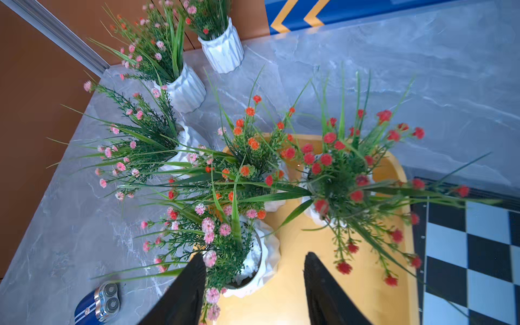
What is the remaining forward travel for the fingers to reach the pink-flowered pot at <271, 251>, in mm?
98

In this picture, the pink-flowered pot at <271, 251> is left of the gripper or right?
right

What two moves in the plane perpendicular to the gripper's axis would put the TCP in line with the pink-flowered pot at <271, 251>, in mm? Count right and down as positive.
21, 116

